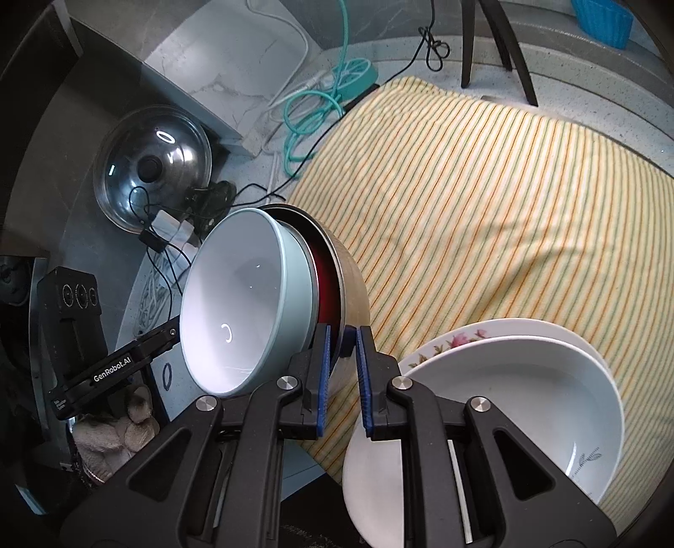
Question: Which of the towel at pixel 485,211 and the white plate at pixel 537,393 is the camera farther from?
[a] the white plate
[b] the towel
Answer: [b]

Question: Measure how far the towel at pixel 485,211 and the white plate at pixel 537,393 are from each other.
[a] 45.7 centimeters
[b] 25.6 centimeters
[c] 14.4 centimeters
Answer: [c]

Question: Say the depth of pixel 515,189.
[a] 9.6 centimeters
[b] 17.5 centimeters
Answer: [b]

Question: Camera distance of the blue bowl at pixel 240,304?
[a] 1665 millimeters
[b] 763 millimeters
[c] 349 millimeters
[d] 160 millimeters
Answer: [d]

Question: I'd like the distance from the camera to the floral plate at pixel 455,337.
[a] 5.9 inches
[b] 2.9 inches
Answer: [a]

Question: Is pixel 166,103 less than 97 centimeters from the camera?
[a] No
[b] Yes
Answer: [b]

